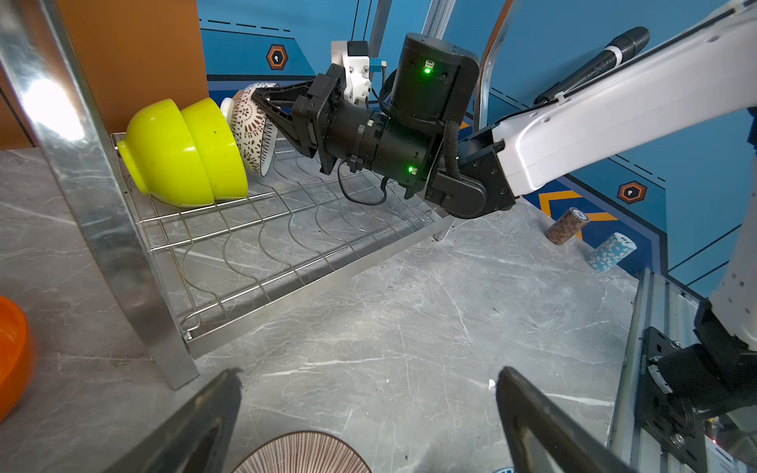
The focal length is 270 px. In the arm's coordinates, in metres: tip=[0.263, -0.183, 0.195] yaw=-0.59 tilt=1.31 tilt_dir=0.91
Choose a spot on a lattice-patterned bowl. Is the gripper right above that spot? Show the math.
Lattice-patterned bowl: pixel (250, 130)
Going straight down, the gripper lands at: (318, 460)
Gap right in the picture ≈ -0.123 m
Gap up in the picture ≈ 0.251 m
Picture right, in the arm's axes = (cos(yaw), sin(yaw)) = (cos(-0.59), sin(-0.59)) = (0.831, -0.556)
Picture up, in the arm's axes = (-sin(yaw), cos(yaw)) = (0.556, 0.831)
Move = gap right · picture right + gap up · picture up = -0.123 · (0.831, -0.556) + 0.251 · (0.556, 0.831) = (0.037, 0.277) m
Goal = tip + move = (0.263, -0.183) + (0.037, 0.277) = (0.300, 0.094) m
Length of the move = √(0.037² + 0.277²) = 0.279 m
Lined up (within 0.02 m)? 0.279 ≥ 0.02, so no
